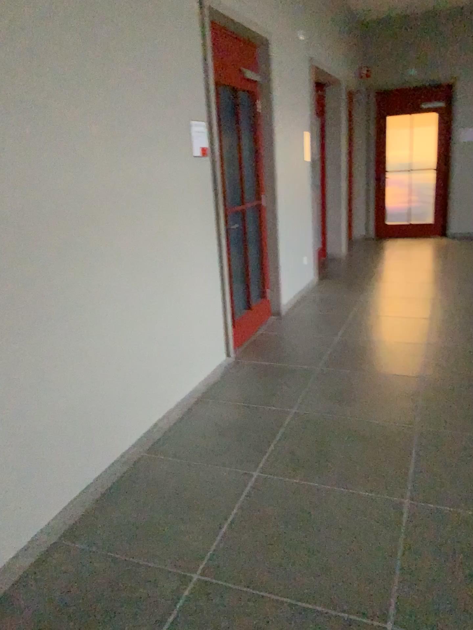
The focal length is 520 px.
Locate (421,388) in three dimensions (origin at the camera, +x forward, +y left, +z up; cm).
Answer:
(331, -118, -51)

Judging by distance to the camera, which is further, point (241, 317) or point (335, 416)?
point (241, 317)

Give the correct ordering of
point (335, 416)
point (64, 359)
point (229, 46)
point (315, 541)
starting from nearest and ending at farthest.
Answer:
point (315, 541) → point (64, 359) → point (335, 416) → point (229, 46)

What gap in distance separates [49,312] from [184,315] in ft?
4.02

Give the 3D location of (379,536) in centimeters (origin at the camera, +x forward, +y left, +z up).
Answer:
(206, -57, -90)

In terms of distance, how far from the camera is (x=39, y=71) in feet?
6.59

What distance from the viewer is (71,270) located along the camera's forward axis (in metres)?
2.25

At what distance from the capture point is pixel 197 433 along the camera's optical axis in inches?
115

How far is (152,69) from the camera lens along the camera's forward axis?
278 cm

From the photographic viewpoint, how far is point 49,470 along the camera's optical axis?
7.11 ft

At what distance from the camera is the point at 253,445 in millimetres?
2773

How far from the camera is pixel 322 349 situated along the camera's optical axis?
408 centimetres

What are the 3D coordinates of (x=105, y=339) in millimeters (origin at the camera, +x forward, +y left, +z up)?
(2512, 623, -152)

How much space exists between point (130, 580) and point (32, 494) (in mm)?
524

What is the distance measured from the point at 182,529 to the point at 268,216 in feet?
10.4

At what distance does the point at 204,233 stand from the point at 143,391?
1192 mm

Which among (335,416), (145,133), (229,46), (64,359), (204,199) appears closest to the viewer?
(64,359)

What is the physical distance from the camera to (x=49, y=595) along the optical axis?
73.5 inches

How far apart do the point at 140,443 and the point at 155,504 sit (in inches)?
20.8

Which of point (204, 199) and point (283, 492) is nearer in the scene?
point (283, 492)

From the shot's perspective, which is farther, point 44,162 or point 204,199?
point 204,199

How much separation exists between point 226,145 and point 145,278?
165 cm

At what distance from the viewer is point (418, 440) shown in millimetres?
2727
